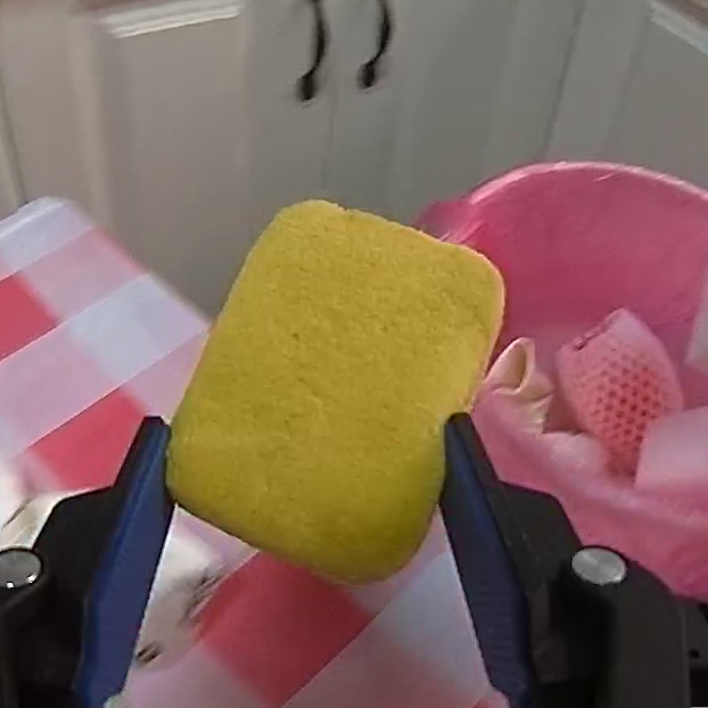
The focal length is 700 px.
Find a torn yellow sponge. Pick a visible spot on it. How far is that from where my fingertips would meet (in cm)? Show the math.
Where the fingertips would meet: pixel (306, 446), depth ~ 13.1 cm
Torn yellow sponge: pixel (352, 332), depth ~ 12.5 cm
Ahead = object depth - fingertip depth = 12.5 - 13.1 = -0.6 cm
Right of the fingertips ~ 0.8 cm
Down from the fingertips ~ -2.2 cm
Straight-line distance = sqrt(ahead**2 + right**2 + down**2) = sqrt((-0.6)**2 + 0.8**2 + (-2.2)**2) = 2.4 cm
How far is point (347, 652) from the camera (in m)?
0.249
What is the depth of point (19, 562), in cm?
7.8
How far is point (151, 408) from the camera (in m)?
0.334
